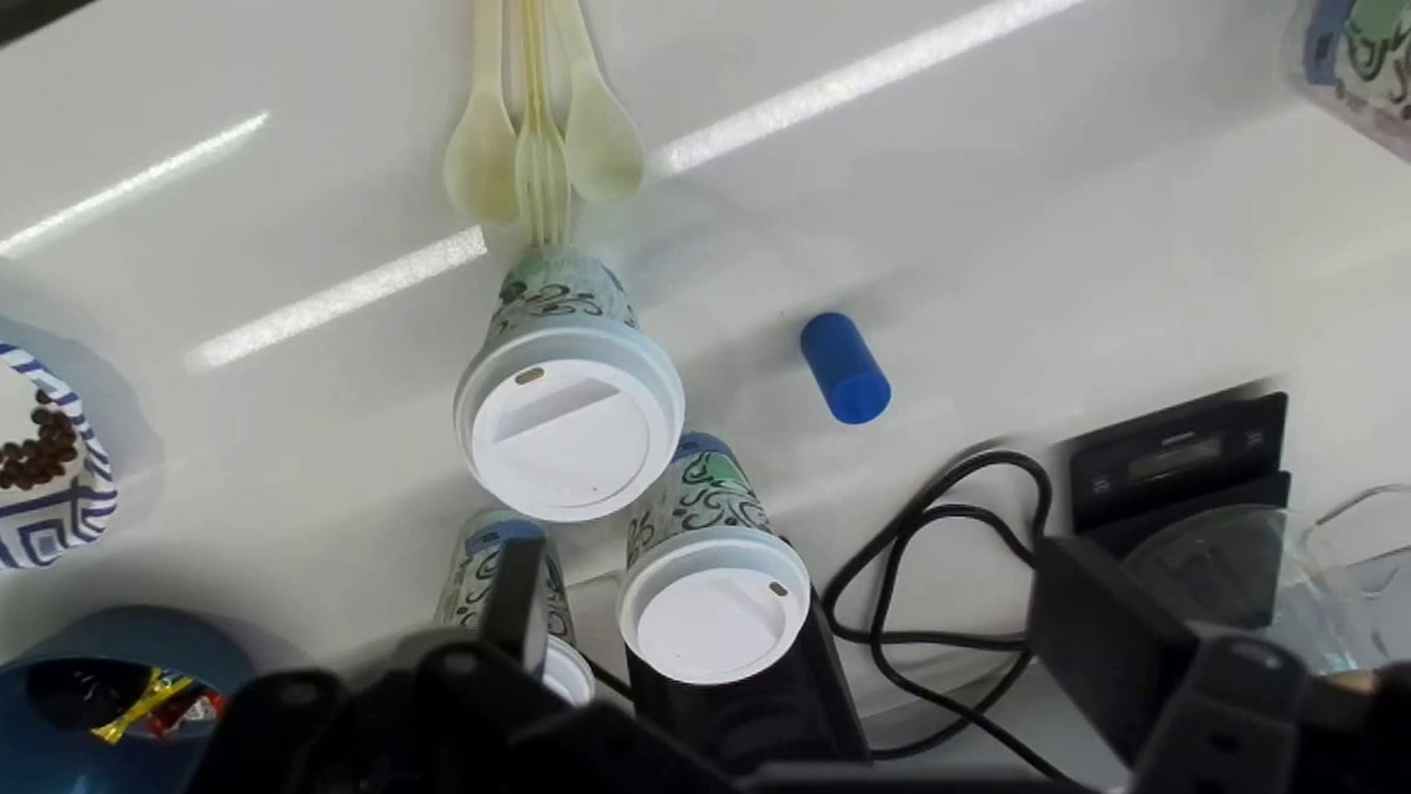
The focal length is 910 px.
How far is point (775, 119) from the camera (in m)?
0.41
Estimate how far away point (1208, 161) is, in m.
0.43
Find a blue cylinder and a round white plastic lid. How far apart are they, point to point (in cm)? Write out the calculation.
Blue cylinder: at (846, 370), depth ≈ 42.6 cm
Round white plastic lid: at (564, 659), depth ≈ 43.7 cm
Difference across the image ≈ 19.1 cm
Depth difference = 43.7 − 42.6 = 1.1 cm
Total distance = √(difference across the image² + depth difference²) = √(19.1² + 1.1²) = 19.1 cm
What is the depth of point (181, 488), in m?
0.50
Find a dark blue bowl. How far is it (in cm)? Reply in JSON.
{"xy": [86, 789], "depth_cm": 57.7}
